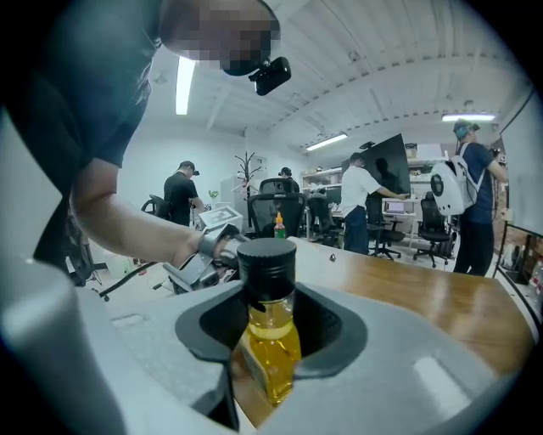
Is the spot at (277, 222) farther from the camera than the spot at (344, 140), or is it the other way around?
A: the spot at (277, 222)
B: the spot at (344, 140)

B

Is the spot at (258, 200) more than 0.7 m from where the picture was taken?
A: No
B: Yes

B

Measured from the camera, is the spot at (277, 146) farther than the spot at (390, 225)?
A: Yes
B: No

A

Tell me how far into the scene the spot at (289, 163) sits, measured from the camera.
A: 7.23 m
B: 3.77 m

B

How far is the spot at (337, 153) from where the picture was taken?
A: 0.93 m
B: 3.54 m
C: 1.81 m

B

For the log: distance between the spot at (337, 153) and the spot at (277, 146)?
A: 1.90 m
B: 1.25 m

A

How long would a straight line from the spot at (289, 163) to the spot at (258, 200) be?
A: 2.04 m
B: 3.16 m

B

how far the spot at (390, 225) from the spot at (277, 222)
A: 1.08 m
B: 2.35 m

B

